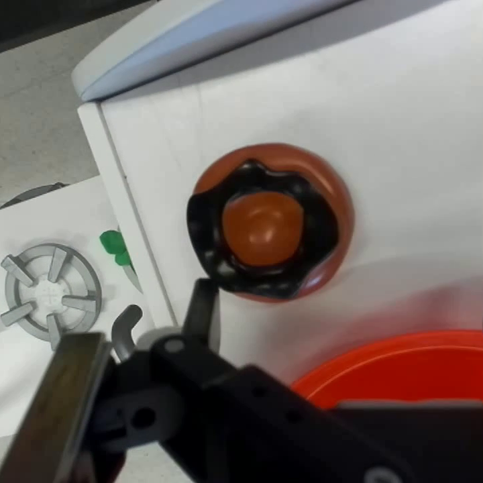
Would swinging the camera left bring the plate near (414, 376) closer to the middle of the image?
no
Is the pixel column number of the plate near (414, 376) higher than that of the image's centre column?
yes
